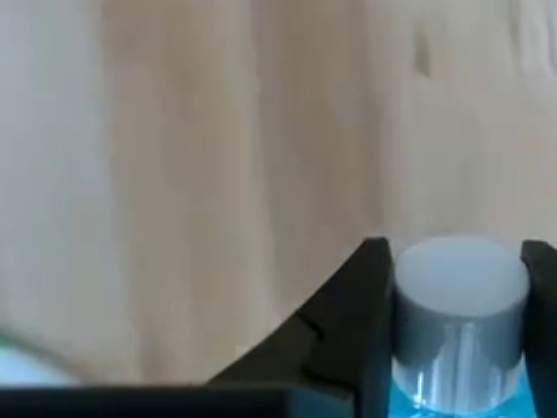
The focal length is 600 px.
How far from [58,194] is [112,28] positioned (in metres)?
0.053

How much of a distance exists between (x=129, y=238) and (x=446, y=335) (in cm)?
12.9

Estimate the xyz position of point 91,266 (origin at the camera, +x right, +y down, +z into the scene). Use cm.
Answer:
(-5.5, 1.7, 20.1)

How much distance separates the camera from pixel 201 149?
0.183m

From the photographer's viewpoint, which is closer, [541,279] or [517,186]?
[541,279]

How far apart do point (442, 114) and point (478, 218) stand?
0.032m

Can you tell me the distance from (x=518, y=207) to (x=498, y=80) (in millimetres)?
37

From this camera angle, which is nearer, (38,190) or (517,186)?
(517,186)

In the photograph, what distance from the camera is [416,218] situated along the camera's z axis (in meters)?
0.173

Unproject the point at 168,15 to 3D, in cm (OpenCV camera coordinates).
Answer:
(-3.0, -5.5, 17.6)

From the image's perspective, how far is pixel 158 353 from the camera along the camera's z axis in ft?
0.665

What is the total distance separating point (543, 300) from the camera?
0.080 m

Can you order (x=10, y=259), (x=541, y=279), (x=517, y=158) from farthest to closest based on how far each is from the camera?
1. (x=10, y=259)
2. (x=517, y=158)
3. (x=541, y=279)

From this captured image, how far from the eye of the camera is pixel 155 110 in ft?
0.602

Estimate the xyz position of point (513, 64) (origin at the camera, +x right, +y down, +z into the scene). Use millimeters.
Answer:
(64, -40, 155)

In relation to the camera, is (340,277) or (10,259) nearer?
(340,277)

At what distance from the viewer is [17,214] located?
20.2 cm

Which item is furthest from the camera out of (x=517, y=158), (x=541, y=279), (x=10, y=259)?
(x=10, y=259)

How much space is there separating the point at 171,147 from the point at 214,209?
2.2 cm

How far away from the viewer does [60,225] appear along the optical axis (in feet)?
0.656

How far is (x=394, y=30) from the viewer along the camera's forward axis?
0.529ft

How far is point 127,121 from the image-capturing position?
187mm

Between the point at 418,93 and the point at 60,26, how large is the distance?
0.104 metres
